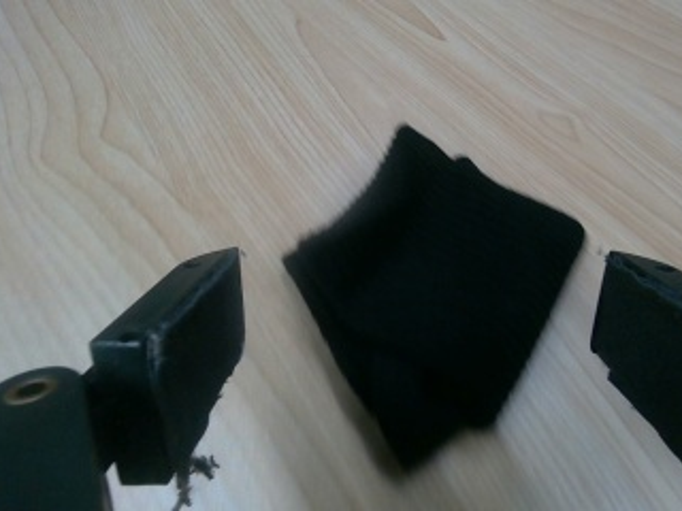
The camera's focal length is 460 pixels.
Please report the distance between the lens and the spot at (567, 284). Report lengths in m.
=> 0.157 m
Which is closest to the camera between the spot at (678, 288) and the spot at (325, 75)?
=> the spot at (678, 288)
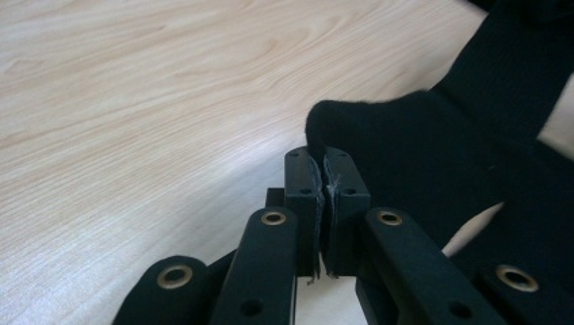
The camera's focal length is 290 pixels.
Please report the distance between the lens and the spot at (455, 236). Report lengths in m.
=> 0.191 m
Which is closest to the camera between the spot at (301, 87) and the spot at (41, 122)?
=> the spot at (41, 122)
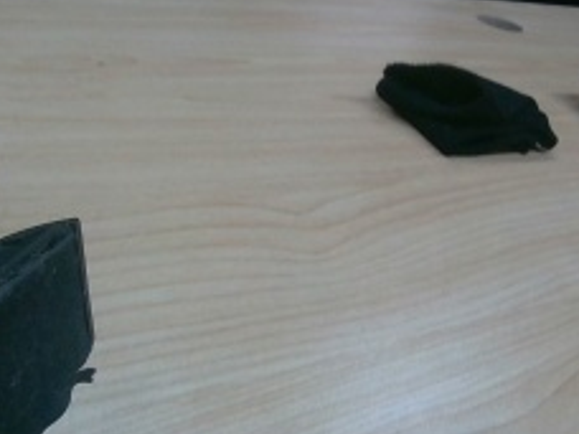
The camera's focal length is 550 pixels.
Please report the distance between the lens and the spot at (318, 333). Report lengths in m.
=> 0.182 m
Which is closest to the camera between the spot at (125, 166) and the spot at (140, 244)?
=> the spot at (140, 244)
